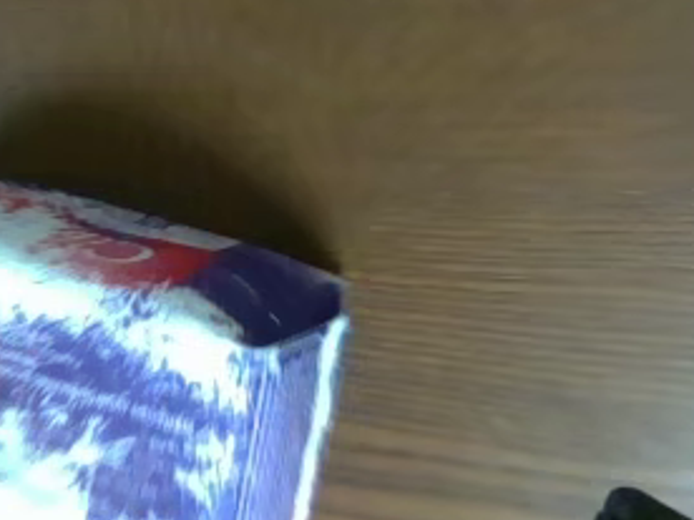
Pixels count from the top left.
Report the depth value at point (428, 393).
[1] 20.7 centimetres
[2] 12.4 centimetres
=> 1
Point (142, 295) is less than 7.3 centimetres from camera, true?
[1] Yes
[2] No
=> 2
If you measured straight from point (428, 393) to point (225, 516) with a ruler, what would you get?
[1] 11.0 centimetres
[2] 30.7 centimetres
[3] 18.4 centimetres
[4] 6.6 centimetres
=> 4
